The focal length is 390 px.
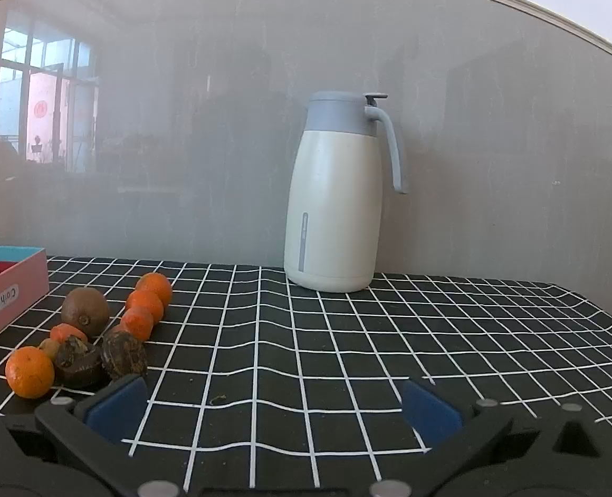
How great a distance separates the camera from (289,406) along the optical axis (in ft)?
0.908

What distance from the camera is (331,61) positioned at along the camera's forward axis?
58.8 cm

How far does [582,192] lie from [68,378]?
890 millimetres

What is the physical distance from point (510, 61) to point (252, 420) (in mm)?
724

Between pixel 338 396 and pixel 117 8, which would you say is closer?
pixel 338 396

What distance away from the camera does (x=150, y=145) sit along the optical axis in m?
0.593

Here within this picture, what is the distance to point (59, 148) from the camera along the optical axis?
578 millimetres

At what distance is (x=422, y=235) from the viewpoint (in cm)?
65.2

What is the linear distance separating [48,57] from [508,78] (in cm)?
83.4

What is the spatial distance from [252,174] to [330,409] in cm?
42.6

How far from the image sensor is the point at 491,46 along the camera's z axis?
0.595m

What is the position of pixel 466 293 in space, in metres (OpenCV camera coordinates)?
(0.254, 0.066, 0.583)

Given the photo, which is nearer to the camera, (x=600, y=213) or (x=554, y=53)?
(x=554, y=53)

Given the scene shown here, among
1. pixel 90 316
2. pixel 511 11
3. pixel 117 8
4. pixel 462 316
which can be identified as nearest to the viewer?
pixel 90 316

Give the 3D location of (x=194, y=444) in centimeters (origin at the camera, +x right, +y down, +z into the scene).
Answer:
(-7.1, 12.6, 22.3)

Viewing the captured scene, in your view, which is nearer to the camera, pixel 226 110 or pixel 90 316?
pixel 90 316

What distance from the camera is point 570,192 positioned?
0.660 m

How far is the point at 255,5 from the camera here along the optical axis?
55.9 centimetres

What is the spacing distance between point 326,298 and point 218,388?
24.5 centimetres

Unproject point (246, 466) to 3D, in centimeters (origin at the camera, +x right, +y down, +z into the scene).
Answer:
(-3.4, 12.7, 20.4)

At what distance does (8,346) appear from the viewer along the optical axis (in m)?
0.291

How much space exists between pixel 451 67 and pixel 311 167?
338 mm

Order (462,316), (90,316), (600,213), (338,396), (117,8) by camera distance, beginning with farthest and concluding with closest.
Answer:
(600,213), (117,8), (462,316), (90,316), (338,396)
